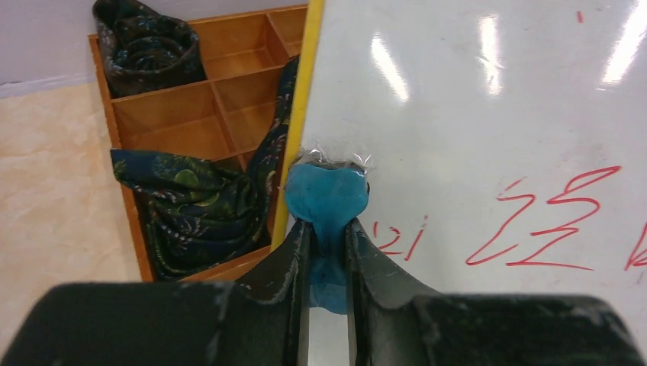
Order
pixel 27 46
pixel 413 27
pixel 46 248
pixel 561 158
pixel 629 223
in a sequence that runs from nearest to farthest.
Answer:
pixel 413 27 < pixel 561 158 < pixel 629 223 < pixel 46 248 < pixel 27 46

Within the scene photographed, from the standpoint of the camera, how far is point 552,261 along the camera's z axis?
0.168 metres

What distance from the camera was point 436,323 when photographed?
0.135 feet

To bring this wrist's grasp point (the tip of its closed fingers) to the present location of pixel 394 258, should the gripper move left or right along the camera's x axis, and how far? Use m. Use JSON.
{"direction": "right", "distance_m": 0.031}

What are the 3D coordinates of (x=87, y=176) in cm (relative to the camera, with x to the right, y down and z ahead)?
(-21.2, -0.6, 28.7)

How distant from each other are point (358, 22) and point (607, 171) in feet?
0.433

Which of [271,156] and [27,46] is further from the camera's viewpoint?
[27,46]

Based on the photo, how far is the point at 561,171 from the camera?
0.478ft

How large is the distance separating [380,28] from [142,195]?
20.5 centimetres

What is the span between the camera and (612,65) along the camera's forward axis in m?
0.128

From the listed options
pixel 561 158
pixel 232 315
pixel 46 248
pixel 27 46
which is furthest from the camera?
pixel 27 46

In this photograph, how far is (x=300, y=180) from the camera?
0.130m

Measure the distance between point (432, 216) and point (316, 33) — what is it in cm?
9.0

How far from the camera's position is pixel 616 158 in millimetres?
146

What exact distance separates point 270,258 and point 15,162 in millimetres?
318

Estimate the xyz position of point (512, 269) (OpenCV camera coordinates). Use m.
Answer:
(0.093, 0.044, 0.167)

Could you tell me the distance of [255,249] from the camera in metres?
0.233

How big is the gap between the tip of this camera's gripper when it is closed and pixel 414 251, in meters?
0.042

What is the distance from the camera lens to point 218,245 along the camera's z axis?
225mm

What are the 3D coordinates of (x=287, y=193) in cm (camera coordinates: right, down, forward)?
(-1.7, 0.4, 13.2)

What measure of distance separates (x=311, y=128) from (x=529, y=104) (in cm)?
8.7

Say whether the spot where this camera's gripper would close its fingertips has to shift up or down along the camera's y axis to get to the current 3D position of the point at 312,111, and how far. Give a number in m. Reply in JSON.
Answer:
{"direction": "up", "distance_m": 0.046}

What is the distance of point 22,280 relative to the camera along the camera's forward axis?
0.241 metres

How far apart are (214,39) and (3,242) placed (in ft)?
0.853

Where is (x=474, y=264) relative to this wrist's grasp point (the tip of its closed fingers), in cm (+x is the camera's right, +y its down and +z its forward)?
(7.1, 2.1, 1.2)

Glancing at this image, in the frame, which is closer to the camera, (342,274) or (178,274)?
(342,274)
